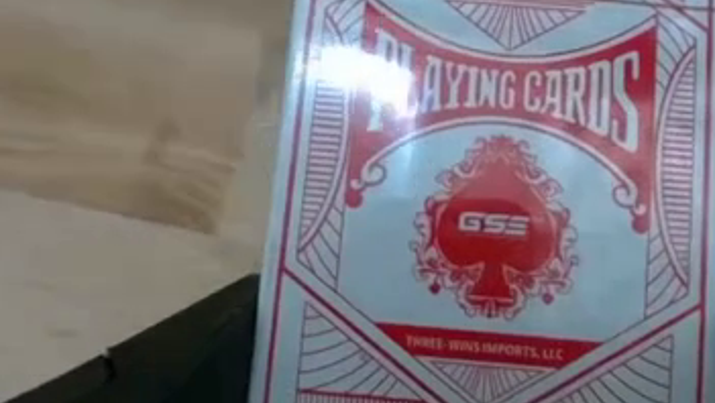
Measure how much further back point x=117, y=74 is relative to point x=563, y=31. 46 millimetres.
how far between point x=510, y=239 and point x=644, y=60 34 millimetres.
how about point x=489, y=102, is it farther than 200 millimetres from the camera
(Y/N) N.
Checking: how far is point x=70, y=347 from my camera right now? 136 millimetres.
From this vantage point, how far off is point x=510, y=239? 96 millimetres.
